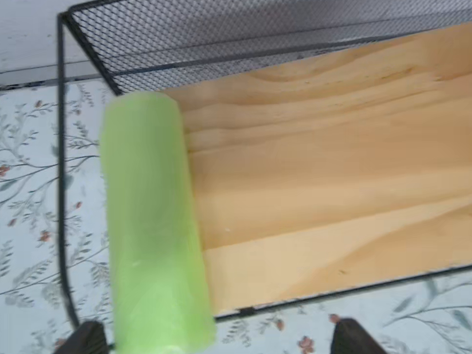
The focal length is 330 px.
(1) Quick one: lateral offset from the jaws to the single green roll?
Solution: left 4.0 cm
(2) Ignoring left-right and up-down, how far ahead of the fingers along the tool axis is the single green roll?
Solution: approx. 7.5 cm
